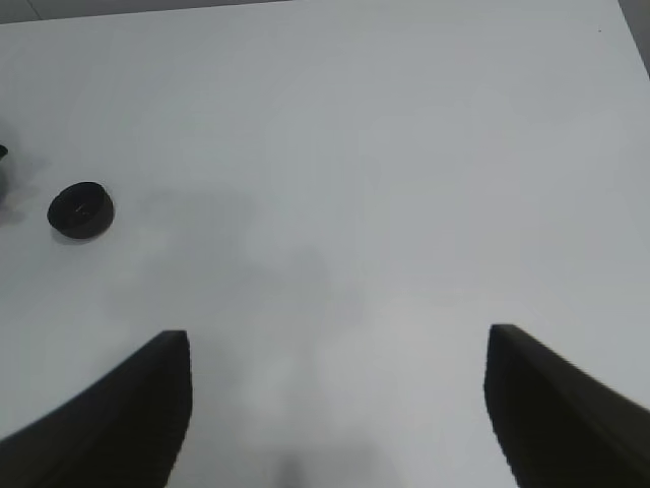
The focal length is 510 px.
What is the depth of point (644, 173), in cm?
41.7
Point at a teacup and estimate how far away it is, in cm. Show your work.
Position in the image: (80, 210)
Edge pixels: (68, 187), (93, 237)
Apparent span = sqrt((93 - 68)**2 + (237 - 187)**2) = 56 px
Actual span ~ 5.0 cm
Distance from the camera = focal length * actual span / apparent span = 510 * 5.0 / 56 = 45.5 cm
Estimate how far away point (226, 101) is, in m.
0.507
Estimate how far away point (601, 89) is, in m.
0.472
